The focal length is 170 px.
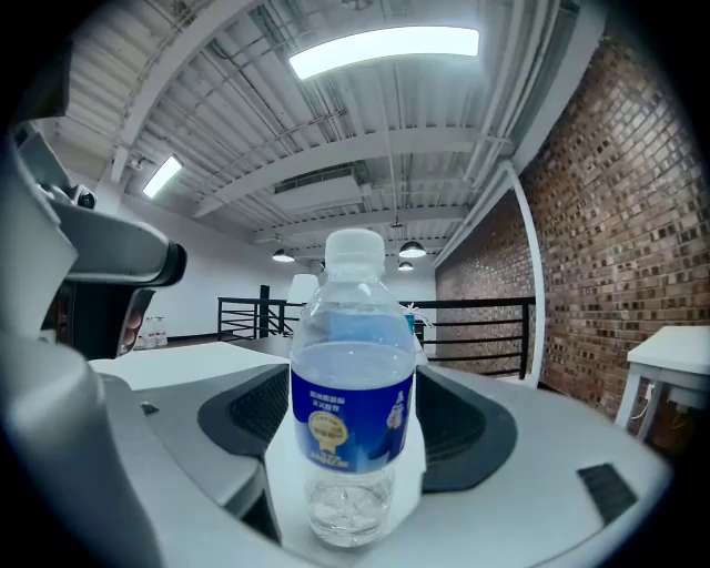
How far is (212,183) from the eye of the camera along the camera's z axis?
208.5 centimetres

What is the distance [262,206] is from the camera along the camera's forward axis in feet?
9.970

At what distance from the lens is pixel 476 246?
2592mm

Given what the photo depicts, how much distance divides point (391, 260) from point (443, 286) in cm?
181.9

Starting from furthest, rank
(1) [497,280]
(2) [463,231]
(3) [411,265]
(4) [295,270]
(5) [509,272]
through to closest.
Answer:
1. (4) [295,270]
2. (3) [411,265]
3. (2) [463,231]
4. (1) [497,280]
5. (5) [509,272]

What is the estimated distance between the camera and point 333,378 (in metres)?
0.062

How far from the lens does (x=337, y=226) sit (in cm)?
351.8

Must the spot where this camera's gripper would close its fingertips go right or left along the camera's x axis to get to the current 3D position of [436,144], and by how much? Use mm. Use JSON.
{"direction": "right", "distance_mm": 914}

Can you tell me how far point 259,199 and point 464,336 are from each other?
4.790 m

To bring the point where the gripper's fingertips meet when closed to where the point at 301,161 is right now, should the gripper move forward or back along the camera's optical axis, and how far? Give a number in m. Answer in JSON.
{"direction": "forward", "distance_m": 1.728}

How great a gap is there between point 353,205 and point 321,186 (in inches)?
41.78

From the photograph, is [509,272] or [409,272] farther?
[409,272]

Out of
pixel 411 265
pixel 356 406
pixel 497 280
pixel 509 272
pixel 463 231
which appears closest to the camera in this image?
pixel 356 406

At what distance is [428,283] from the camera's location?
16.320ft

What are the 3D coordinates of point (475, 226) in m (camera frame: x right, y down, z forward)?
(2.195, -1.002, 2.568)

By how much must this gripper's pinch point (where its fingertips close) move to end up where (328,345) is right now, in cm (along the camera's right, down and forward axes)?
(-0.4, -2.5, -3.7)

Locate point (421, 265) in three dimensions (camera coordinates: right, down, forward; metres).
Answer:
(2.101, -0.515, 5.050)

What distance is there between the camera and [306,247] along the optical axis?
5.211 metres

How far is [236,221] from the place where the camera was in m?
3.467

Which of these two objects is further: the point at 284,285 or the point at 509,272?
the point at 284,285

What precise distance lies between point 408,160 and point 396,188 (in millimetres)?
518

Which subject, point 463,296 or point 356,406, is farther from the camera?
point 463,296

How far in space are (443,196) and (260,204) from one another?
11.683ft

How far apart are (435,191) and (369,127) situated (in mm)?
1543

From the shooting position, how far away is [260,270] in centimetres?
435.5

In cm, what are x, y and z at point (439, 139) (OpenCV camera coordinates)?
(94.4, -157.9, 139.1)

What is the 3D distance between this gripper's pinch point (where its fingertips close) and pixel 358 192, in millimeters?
2590
